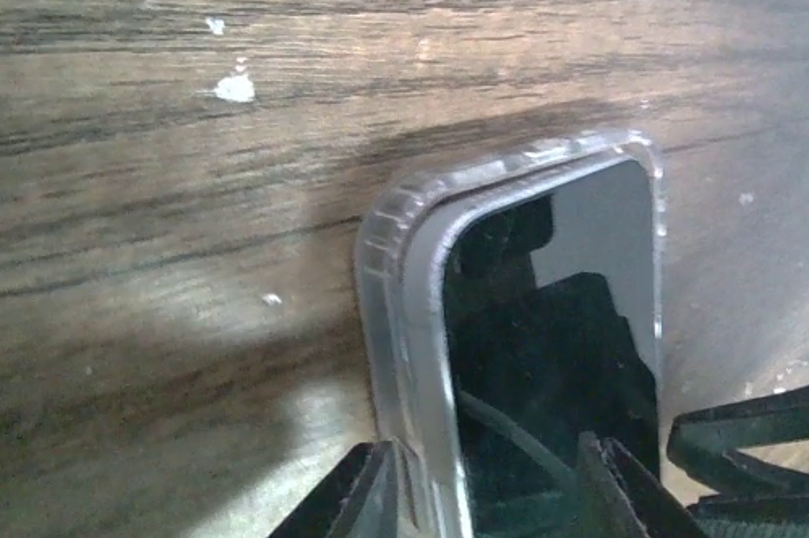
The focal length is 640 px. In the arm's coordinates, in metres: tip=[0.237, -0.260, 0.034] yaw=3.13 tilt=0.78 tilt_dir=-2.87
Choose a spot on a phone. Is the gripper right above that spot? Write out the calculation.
Phone: at (511, 266)
Spot straight below the gripper: (457, 460)
Gap right in the picture: about 0.014 m
Gap up in the picture: about 0.028 m
Picture right, in the arm's axes = (cos(yaw), sin(yaw)) = (cos(3.13), sin(3.13)) = (-1.000, 0.012)
Picture up, in the arm's axes = (-sin(yaw), cos(yaw)) = (-0.012, -1.000)
Move = gap right * picture right + gap up * picture up = 0.014 * (-1.000, 0.012) + 0.028 * (-0.012, -1.000) = (-0.014, -0.028) m
New position = tip + move = (0.237, -0.260) + (-0.014, -0.028) = (0.223, -0.288) m
Distance to move = sqrt((-0.014)^2 + (-0.028)^2) = 0.031 m
Lined up (within 0.02 m)? 0.031 >= 0.02, so no
